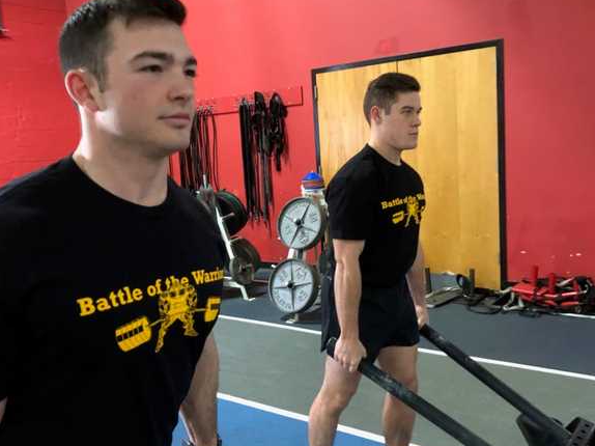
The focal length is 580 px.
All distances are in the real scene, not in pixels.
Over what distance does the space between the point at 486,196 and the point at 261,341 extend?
2.46 metres

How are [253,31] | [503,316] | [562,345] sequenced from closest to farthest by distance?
[562,345] < [503,316] < [253,31]

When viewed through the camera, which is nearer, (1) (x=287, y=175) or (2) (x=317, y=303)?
(2) (x=317, y=303)

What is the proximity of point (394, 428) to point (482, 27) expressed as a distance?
13.0 ft

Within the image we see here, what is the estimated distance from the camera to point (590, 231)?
4.95m

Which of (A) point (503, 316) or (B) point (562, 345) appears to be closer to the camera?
(B) point (562, 345)

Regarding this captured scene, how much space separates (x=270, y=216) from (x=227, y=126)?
121 centimetres

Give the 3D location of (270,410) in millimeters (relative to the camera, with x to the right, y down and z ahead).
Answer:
(-159, 1080, 3339)

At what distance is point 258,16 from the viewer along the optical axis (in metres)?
6.58

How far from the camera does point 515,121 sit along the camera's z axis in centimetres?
513

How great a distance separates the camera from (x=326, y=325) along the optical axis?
2.30m

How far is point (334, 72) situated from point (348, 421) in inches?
157

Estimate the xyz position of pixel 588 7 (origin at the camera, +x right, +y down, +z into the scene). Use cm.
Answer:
(226, -167, 468)

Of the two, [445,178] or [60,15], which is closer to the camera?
[445,178]

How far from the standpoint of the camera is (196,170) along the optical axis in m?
7.37

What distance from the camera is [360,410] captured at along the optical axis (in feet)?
10.7

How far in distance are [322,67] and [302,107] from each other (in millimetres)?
495

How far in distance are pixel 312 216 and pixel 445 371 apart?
6.64 ft

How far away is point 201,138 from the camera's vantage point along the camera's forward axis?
728 cm

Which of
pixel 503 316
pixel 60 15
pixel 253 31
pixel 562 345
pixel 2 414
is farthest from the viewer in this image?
pixel 60 15

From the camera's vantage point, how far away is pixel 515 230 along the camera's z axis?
17.3 ft

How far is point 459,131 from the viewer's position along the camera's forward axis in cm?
543

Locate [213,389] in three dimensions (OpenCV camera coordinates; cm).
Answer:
(-22, 43, 147)
